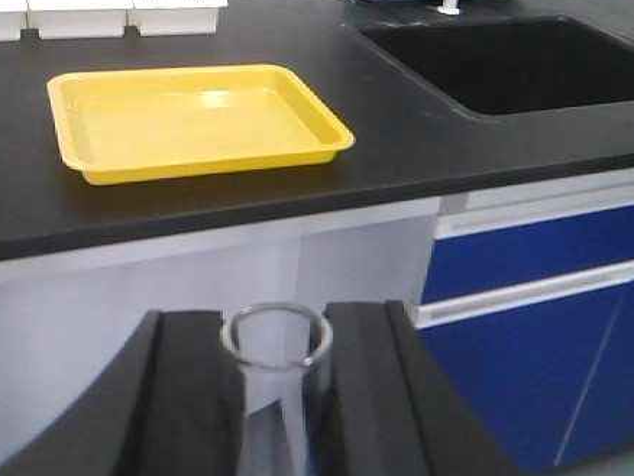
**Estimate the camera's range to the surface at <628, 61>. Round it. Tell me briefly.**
Its depth is about 1.38 m.

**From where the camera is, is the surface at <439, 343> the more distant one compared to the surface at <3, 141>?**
Yes

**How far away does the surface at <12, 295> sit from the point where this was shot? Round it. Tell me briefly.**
Depth: 1.12 m.

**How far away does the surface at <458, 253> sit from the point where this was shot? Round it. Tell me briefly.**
It's about 0.97 m away.

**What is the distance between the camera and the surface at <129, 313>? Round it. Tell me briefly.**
Somewhere near 1.24 m.

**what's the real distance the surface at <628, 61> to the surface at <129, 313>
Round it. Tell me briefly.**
Somewhere around 1.04 m.

